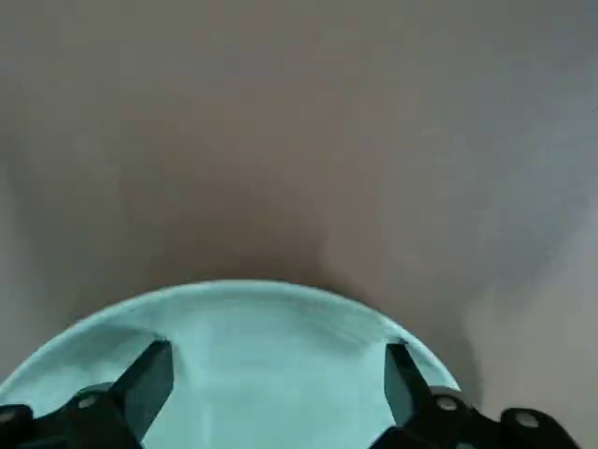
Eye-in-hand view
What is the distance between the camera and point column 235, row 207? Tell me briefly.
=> Somewhere near 0.127 metres.
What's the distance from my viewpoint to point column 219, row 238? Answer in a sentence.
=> The depth is 0.131 metres.
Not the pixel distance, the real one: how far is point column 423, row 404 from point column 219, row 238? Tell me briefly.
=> Around 0.084 metres, point to point.
